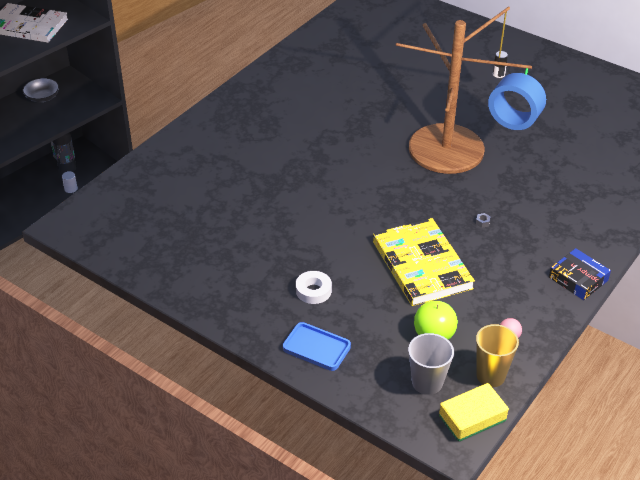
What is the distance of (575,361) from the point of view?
296.3 centimetres

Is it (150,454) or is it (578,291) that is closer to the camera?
(150,454)

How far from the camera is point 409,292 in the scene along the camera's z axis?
6.392ft

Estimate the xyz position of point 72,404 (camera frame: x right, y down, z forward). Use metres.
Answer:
(-0.417, 0.277, 1.812)

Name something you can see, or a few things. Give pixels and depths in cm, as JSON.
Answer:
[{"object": "box", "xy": [579, 274], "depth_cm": 197.4}, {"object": "book", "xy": [422, 262], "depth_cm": 200.3}]

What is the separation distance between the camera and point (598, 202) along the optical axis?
2.163m

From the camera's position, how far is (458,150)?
2258 mm

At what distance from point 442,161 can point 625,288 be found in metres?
0.926

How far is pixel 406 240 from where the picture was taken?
2046mm

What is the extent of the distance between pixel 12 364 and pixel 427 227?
2.645 ft

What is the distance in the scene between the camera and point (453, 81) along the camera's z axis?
2146mm

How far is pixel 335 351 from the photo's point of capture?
186.8cm

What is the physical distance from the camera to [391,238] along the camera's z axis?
205.0 cm

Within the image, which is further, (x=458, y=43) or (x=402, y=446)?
(x=458, y=43)

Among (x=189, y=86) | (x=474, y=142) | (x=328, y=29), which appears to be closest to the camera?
(x=474, y=142)

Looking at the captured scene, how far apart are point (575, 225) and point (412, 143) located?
388 mm

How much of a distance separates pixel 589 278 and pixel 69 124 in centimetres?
182.4

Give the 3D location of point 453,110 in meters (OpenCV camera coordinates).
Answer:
(0.273, -0.264, 2.196)
